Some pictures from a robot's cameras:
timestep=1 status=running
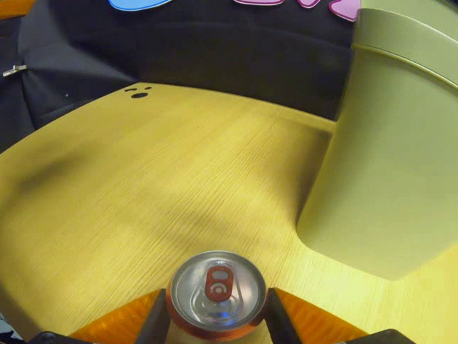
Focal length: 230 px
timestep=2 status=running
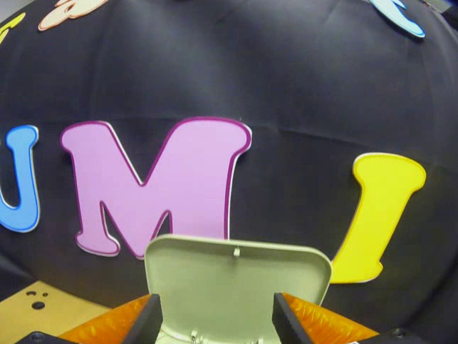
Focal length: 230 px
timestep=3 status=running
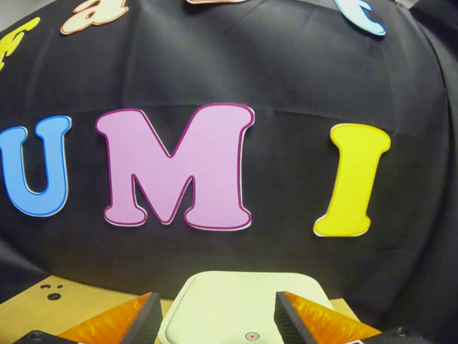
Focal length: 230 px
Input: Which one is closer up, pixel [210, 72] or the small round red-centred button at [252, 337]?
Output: the small round red-centred button at [252, 337]
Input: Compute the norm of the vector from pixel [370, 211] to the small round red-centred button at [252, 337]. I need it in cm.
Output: 44.6 centimetres
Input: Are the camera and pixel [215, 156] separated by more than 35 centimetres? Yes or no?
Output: yes
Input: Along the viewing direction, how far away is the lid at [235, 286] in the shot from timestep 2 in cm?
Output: 19.5 centimetres
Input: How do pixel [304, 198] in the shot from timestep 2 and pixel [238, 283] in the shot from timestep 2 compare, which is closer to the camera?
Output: pixel [238, 283] in the shot from timestep 2
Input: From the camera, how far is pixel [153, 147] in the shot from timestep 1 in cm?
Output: 39.8 centimetres
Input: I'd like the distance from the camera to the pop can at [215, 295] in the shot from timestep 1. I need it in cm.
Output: 10.9 centimetres
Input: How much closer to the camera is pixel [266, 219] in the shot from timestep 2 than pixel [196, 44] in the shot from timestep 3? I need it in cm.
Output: 7.4 centimetres
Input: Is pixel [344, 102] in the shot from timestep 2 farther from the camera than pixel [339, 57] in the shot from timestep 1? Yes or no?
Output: no
